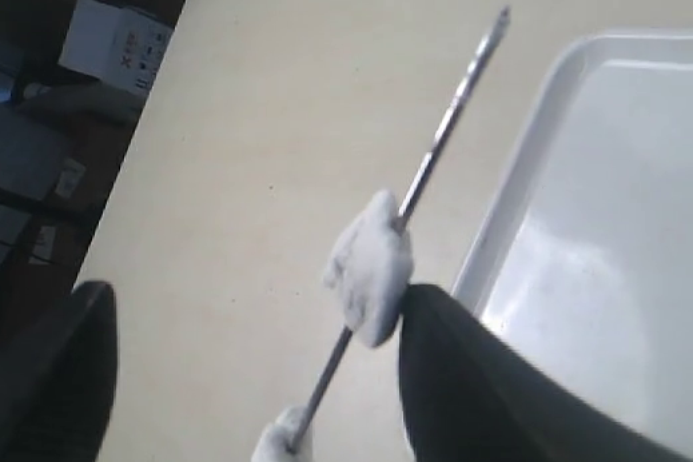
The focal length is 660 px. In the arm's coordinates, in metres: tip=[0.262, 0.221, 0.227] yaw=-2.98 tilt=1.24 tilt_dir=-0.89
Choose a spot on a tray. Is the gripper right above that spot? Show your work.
Tray: pixel (578, 267)
Spot straight below the gripper: right of the picture
Offset right in the picture ≈ -0.059 m
Offset up in the picture ≈ 0.103 m
Picture right, in the arm's axes = (cos(yaw), sin(yaw)) = (cos(-2.98), sin(-2.98)) = (-0.987, -0.161)
Picture up, in the arm's axes = (-sin(yaw), cos(yaw)) = (0.161, -0.987)
Move = offset right * picture right + offset up * picture up = -0.059 * (-0.987, -0.161) + 0.103 * (0.161, -0.987) = (0.075, -0.092) m
Target = tip + move = (0.262, 0.221) + (0.075, -0.092) = (0.337, 0.129) m
Length of the move = sqrt(0.075^2 + (-0.092)^2) = 0.119 m
Lined up (within 0.02 m)? 0.119 >= 0.02, so no
